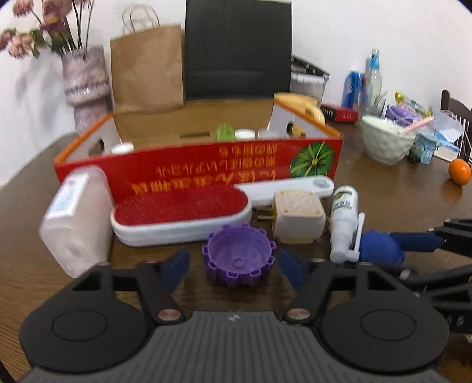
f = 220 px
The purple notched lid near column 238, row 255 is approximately 5 cm in width.
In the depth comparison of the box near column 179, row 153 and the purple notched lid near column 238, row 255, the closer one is the purple notched lid.
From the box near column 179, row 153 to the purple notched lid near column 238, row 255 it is 11 cm.
